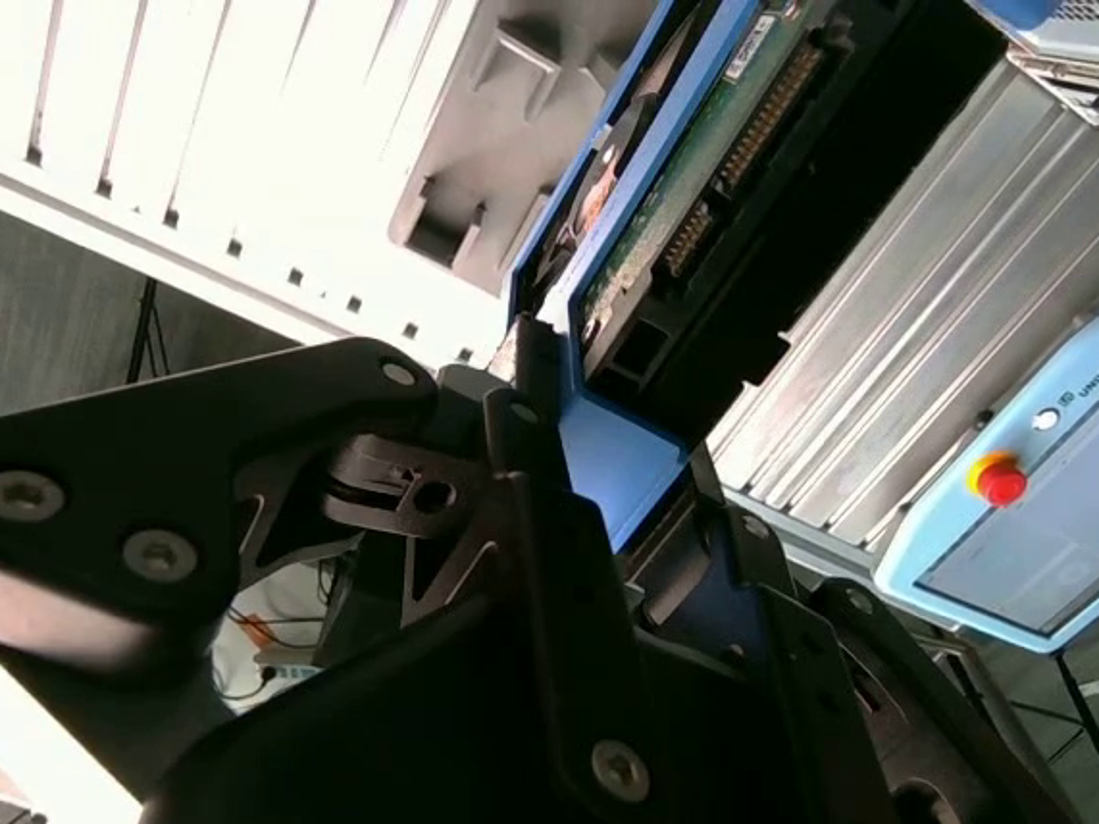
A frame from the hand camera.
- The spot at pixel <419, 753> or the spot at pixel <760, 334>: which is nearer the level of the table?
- the spot at pixel <760, 334>
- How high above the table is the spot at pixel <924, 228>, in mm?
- 0 millimetres
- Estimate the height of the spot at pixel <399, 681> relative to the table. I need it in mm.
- 424 millimetres
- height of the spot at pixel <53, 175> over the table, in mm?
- 0 millimetres
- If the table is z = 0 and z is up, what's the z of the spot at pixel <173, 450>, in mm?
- 406 millimetres
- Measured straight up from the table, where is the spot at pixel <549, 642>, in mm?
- 420 millimetres
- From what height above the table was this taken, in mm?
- 473 millimetres
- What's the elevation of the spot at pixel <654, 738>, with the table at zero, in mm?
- 428 millimetres
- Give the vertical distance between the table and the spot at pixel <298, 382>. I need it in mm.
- 386 millimetres
